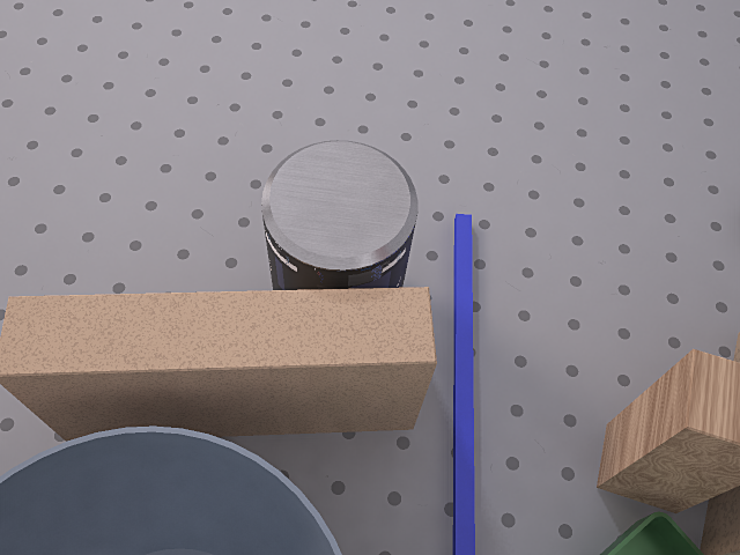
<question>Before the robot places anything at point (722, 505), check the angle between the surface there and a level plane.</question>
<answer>90°.</answer>
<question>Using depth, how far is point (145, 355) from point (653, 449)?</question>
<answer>8.9 in.</answer>
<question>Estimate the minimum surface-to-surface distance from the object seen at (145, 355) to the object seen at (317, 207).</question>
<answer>0.2 in.</answer>
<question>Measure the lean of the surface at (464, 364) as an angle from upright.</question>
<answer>90°.</answer>
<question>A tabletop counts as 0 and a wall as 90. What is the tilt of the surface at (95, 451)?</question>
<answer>86°.</answer>
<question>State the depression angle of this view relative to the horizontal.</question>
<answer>61°.</answer>
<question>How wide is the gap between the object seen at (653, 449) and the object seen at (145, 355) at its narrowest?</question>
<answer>4.0 in.</answer>
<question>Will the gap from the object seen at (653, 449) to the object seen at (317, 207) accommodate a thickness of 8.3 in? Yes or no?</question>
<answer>No.</answer>
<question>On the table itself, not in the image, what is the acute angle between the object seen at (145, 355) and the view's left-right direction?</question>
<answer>3°.</answer>
